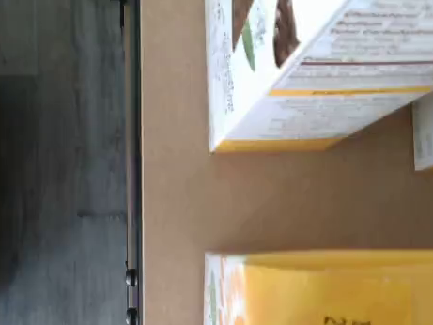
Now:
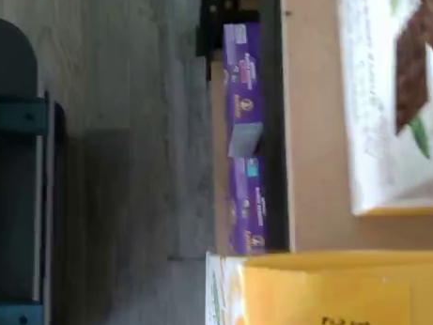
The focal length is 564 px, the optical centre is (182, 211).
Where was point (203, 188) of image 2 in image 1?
[116, 141]
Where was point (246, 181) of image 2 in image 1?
hidden
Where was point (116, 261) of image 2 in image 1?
[23, 217]
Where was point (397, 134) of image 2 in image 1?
[234, 48]
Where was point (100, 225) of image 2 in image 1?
[4, 179]
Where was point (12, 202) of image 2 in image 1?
out of view
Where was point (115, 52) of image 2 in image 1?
out of view
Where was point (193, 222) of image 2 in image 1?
[105, 176]
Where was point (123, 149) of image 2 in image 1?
[30, 98]
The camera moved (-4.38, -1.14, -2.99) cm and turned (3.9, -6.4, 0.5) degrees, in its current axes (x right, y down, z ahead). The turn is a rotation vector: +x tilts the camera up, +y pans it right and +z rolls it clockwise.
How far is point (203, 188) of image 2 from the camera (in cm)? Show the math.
Same point in image 1: (116, 141)
Lens distortion: small
Without the rotation = (116, 141) rotated by (-3.9, 6.4, -0.5) degrees = (179, 180)
Shift in x = 179 - 203 = -24 px
Pixels from centre = 179 - 182 = -3 px
Depth = (focal length · move right - pixels from centre · move ahead) / shift = (564 · (-4.38) - (-3) · (-2.99)) / (-24) = (-2470.32 - 8.97) / (-24) = -2479.29 / (-24) = 103.3 cm
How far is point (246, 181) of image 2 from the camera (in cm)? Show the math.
Same point in image 1: hidden, so can't triangulate
Depth ≈ 74.0 cm
